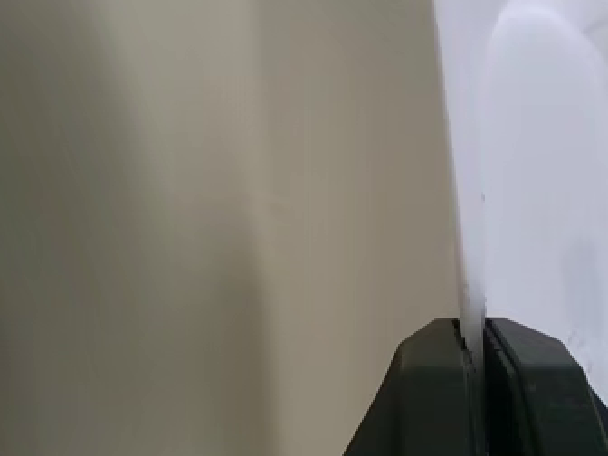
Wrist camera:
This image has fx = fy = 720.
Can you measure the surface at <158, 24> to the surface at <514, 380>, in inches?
Estimated: 4.1 in.
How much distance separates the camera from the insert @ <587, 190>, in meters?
Around 0.146 m.
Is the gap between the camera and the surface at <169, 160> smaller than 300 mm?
Yes.
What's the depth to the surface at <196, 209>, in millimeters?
138 mm, roughly.
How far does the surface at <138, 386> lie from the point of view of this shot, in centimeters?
Looks like 12.0 cm.
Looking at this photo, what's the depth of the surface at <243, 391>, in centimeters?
The surface at <243, 391> sits about 13.3 cm away.
